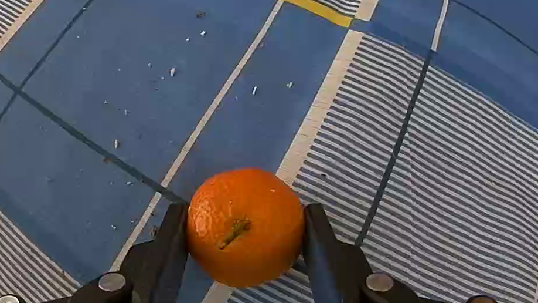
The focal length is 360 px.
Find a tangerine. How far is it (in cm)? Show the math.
Position in the image: (244, 216)
Edges: (186, 227), (303, 227)
Span in the image = 303 - 186 = 117 px
Actual span ≈ 3.6 cm
Depth = focal length * actual span / span in the image = 360 * 3.6 / 117 = 11.1 cm
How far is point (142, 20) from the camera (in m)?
0.172
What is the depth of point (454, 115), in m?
0.143
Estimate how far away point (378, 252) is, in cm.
12.3
